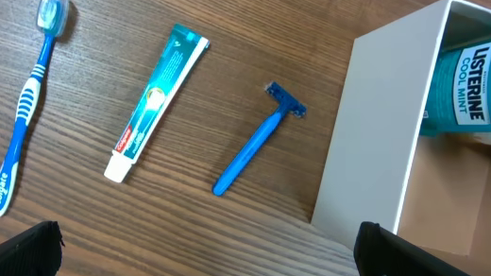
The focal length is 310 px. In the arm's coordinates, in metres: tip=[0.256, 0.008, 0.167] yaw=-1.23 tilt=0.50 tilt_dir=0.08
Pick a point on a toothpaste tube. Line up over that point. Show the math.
Toothpaste tube: at (187, 45)
Going straight down, the gripper lands at: (181, 170)
Offset right in the picture ≈ 0.003 m
Offset up in the picture ≈ 0.108 m
Picture right, in the arm's axes = (cos(yaw), sin(yaw)) = (cos(-1.23), sin(-1.23)) = (0.334, -0.942)
Picture up, in the arm's axes = (-sin(yaw), cos(yaw)) = (0.942, 0.334)
Move = offset right × picture right + offset up × picture up = 0.003 × (0.334, -0.942) + 0.108 × (0.942, 0.334) = (0.103, 0.033) m
Goal = tip + move = (0.256, 0.008) + (0.103, 0.033) = (0.359, 0.041) m
Length of the move = √(0.103² + 0.033²) = 0.108 m
Already lined up (within 0.02 m)? 0.108 ≥ 0.02, so no
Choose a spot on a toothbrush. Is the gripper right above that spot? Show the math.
Toothbrush: at (53, 9)
Going straight down, the gripper lands at: (181, 170)
Offset right in the picture ≈ -0.102 m
Offset up in the picture ≈ 0.128 m
Picture right, in the arm's axes = (cos(yaw), sin(yaw)) = (cos(-1.23), sin(-1.23)) = (0.334, -0.942)
Picture up, in the arm's axes = (-sin(yaw), cos(yaw)) = (0.942, 0.334)
Move = offset right × picture right + offset up × picture up = -0.102 × (0.334, -0.942) + 0.128 × (0.942, 0.334) = (0.087, 0.139) m
Goal = tip + move = (0.256, 0.008) + (0.087, 0.139) = (0.343, 0.147) m
Length of the move = √(0.087² + 0.139²) = 0.164 m
Lined up (within 0.02 m)? 0.164 ≥ 0.02, so no
